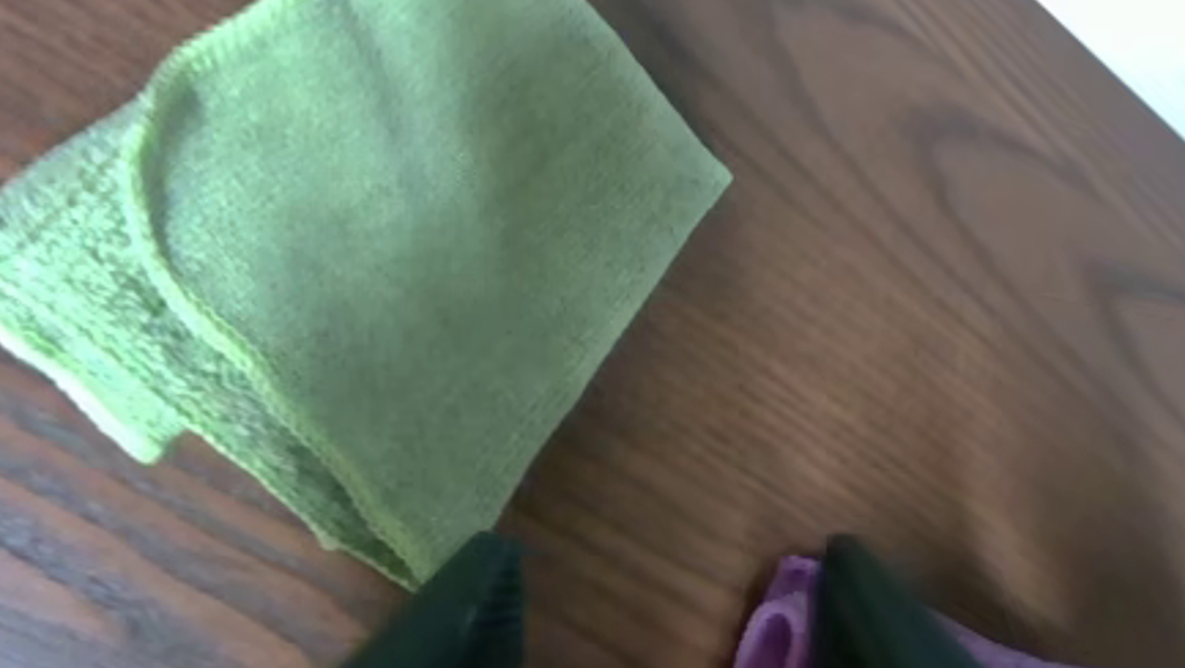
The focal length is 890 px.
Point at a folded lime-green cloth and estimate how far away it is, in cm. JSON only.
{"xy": [348, 236], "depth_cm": 19.1}
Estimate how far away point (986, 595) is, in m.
0.311
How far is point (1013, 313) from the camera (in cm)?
34.4
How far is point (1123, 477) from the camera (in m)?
0.357
